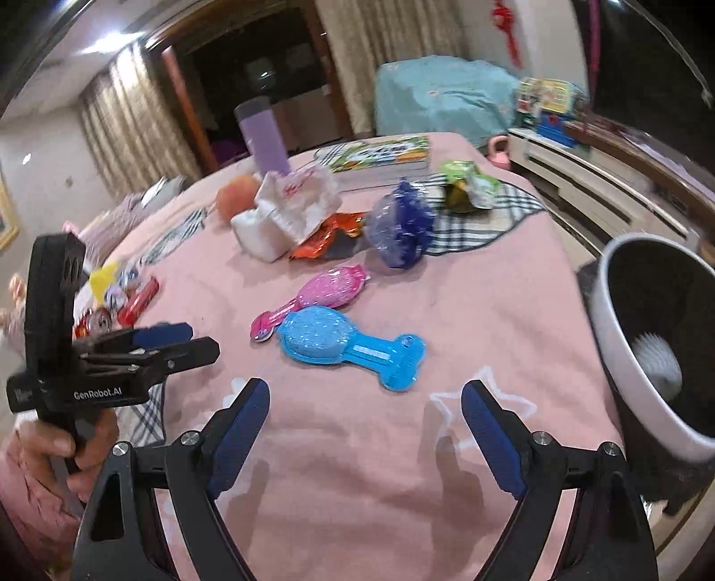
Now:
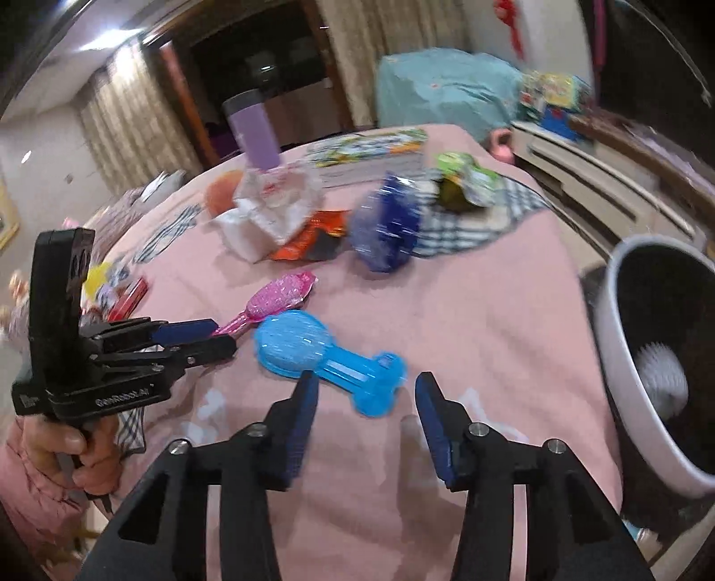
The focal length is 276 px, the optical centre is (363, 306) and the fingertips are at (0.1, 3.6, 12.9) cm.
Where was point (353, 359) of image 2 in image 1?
[377, 343]
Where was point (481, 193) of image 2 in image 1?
[485, 198]
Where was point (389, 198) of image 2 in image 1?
[404, 201]
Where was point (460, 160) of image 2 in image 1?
[464, 167]
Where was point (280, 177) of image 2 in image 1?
[300, 180]
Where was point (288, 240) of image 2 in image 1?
[305, 240]
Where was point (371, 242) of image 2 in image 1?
[388, 241]
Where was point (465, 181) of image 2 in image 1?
[470, 187]
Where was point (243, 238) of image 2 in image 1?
[262, 238]
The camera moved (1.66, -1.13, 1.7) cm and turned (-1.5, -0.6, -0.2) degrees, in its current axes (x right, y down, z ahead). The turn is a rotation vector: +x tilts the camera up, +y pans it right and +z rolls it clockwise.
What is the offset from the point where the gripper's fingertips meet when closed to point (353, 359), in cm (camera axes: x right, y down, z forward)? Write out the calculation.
Match in image 1: (377, 343)
Lens distortion: small
With the camera's turn undone = (377, 343) rotated by (1.5, 0.6, 0.2) degrees = (380, 336)
Shift in x = 380 - 353 = 27 px
Pixels from centre = 380 - 363 = 17 px
Depth = (focal length * move right - pixels from centre * move ahead) / shift = (276 * 1.66 - 17 * 1.7) / 27 = (458.16 - 28.9) / 27 = 429.26 / 27 = 15.9 cm
Right of the camera = (x - centre x) * depth / focal length = (353 - 363) * 15.9 / 276 = -0.6 cm
Down from the camera = (y - centre y) * depth / focal length = (359 - 306) * 15.9 / 276 = 3.1 cm
Offset = (right, down, depth) - fingertips = (-0.6, 3.1, 15.9) - (0.1, 3.6, 12.9) = (-0.7, -0.5, 3.0) cm
Would closing now pinch that exact spot? no
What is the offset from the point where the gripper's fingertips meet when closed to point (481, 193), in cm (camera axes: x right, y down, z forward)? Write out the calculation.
Match in image 1: (485, 198)
Lens distortion: too large to triangulate
Depth ~ 23.5 cm
Right of the camera ~ 11.6 cm
Down from the camera ~ -11.0 cm
Offset = (right, down, depth) - fingertips = (11.6, -11.0, 23.5) - (0.1, 3.6, 12.9) = (11.5, -14.6, 10.6) cm
Would closing now pinch that exact spot? no
